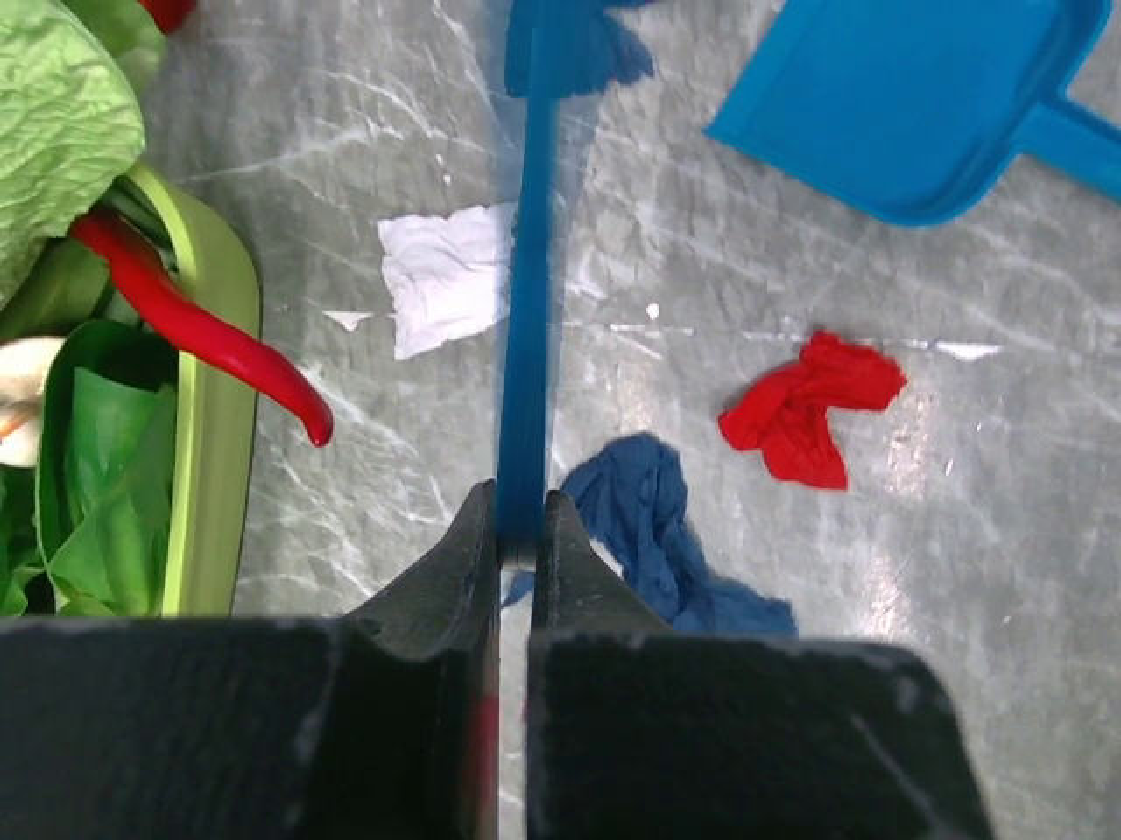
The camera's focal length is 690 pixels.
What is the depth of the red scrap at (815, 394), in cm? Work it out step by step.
Actual span ≈ 6.7 cm
Endpoints: (771, 472), (845, 343)
Span in the image = √((845 − 771)² + (472 − 343)²) = 149 px
Depth = focal length × actual span ÷ span in the image = 690 × 6.7 ÷ 149 = 31.0 cm
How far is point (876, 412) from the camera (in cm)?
29.9
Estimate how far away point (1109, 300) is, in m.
0.284
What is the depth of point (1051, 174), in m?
0.281
